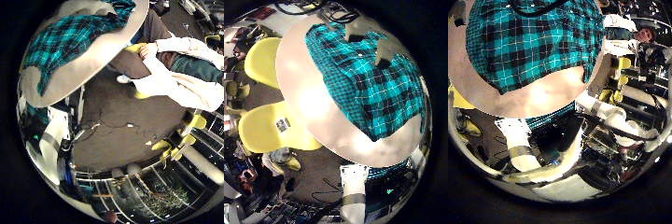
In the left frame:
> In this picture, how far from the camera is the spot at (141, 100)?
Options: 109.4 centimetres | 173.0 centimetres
109.4 centimetres
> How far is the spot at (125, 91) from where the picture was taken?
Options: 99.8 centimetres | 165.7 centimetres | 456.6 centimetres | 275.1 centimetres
99.8 centimetres
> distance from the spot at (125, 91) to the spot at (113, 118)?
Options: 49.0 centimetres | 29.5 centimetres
49.0 centimetres
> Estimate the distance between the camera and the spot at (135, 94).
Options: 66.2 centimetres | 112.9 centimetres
66.2 centimetres
